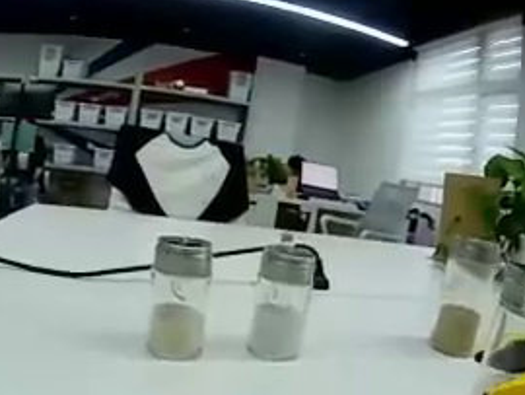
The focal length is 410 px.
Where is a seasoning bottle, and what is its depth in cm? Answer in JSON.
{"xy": [181, 257], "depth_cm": 28.7}
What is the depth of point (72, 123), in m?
4.304
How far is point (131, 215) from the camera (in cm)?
105.7
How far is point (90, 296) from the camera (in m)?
0.396
